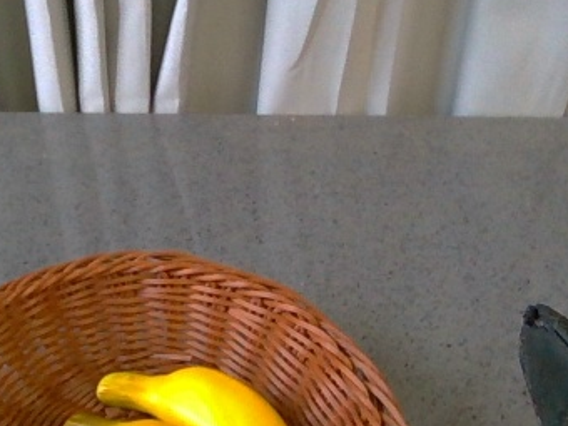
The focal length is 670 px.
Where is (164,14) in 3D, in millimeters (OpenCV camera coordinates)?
(-106, -178, 578)

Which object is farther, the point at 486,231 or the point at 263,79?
the point at 263,79

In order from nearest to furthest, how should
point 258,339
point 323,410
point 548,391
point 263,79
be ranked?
1. point 548,391
2. point 323,410
3. point 258,339
4. point 263,79

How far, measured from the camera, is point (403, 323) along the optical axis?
429 mm

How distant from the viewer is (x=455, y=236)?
0.504 meters

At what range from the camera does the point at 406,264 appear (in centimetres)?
47.6

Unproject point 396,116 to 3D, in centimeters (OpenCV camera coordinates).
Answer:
(10.6, -9.3, 65.2)

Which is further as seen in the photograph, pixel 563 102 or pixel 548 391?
pixel 563 102

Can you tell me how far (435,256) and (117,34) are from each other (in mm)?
329

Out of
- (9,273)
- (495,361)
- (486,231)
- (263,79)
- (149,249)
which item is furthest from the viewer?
(263,79)

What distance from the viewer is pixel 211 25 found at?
585mm

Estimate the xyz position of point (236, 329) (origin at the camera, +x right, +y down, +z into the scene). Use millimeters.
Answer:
(-26, 61, 356)

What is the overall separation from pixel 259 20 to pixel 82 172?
0.210 m

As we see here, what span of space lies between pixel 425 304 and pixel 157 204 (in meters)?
0.209

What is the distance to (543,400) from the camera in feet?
0.336

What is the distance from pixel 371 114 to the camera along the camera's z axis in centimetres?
65.1

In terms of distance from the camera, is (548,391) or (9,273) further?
(9,273)

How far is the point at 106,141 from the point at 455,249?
309mm

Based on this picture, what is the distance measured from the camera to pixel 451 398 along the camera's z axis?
0.386 meters

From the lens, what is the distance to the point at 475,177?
22.53 inches

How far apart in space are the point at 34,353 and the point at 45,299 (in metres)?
0.028

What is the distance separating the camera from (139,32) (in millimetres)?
573

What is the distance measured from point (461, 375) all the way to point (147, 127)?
0.354 m
